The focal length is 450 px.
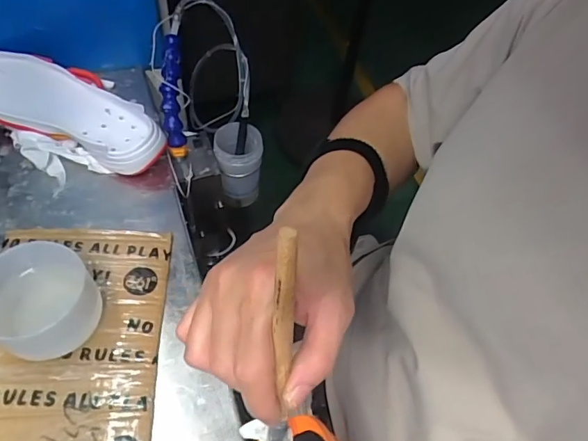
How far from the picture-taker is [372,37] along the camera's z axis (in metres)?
1.507

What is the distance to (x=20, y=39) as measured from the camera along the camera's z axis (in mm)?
593

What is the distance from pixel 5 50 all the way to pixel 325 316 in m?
0.599

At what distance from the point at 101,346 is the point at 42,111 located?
0.307m

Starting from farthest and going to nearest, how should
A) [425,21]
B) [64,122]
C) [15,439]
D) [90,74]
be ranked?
[425,21], [90,74], [64,122], [15,439]

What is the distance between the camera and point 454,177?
32.4 centimetres

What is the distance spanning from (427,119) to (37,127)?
46.9 cm

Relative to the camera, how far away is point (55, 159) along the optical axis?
553 millimetres

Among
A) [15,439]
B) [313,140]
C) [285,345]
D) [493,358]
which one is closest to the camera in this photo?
[285,345]

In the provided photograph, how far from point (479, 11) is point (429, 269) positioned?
1580 mm

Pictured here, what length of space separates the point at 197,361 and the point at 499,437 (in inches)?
7.86

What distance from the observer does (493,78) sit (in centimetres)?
30.3

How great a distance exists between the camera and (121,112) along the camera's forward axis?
1.876 feet

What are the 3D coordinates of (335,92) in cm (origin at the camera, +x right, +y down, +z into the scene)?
(15.3, -47.0, 165.5)

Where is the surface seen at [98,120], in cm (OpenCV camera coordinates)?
(-24.7, -12.6, 56.8)

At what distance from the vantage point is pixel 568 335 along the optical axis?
23.6 cm

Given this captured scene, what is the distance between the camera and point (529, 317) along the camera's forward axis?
25.7 centimetres

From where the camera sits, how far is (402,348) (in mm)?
346

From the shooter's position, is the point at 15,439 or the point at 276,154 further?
the point at 276,154

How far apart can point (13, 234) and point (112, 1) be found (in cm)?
31.1

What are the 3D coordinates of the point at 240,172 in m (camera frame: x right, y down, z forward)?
(-0.082, -0.073, 0.681)

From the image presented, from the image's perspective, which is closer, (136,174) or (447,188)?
(447,188)

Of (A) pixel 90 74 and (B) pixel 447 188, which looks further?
(A) pixel 90 74
